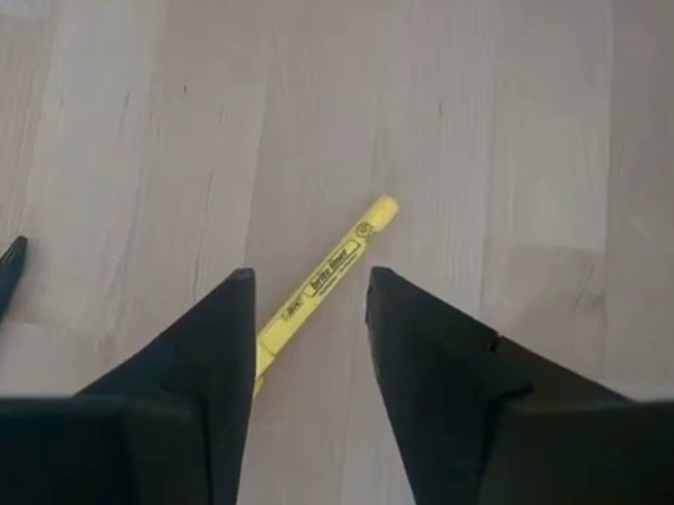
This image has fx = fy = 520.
the yellow pen at x=321, y=278 left/right of gripper:
right
the yellow pen at x=321, y=278 observed depth:
0.197 m
